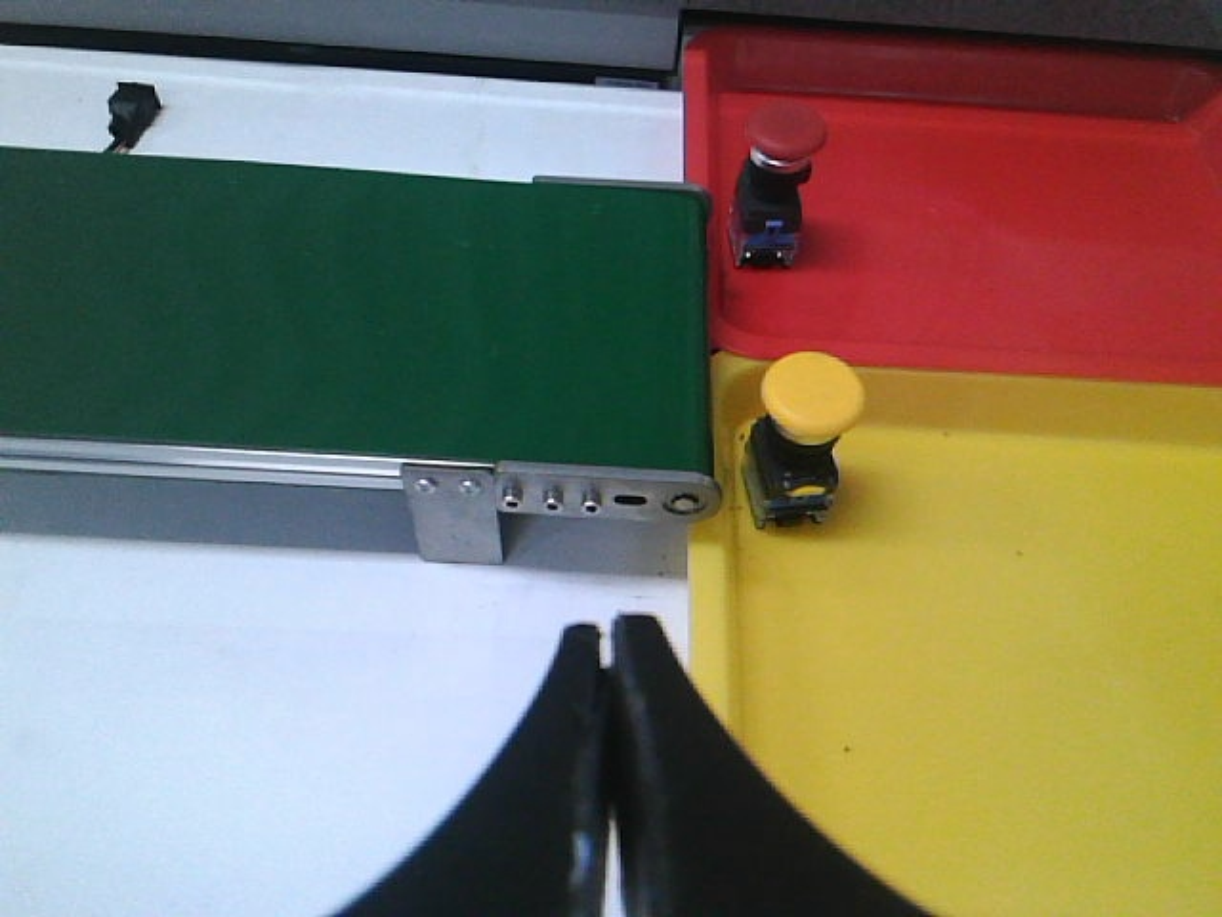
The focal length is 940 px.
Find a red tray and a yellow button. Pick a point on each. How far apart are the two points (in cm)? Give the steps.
Red tray: at (1012, 201), depth ≈ 52.0 cm
Yellow button: at (812, 392), depth ≈ 34.3 cm
Gap across the image ≈ 18.6 cm
Depth gap = 52.0 - 34.3 = 17.7 cm
Total distance = √(gap across the image² + depth gap²) = √(18.6² + 17.7²) = 25.7 cm
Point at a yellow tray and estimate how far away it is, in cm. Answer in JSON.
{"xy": [969, 667], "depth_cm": 36.1}
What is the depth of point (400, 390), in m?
0.345
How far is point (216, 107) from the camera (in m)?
0.544
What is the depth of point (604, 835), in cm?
7.8
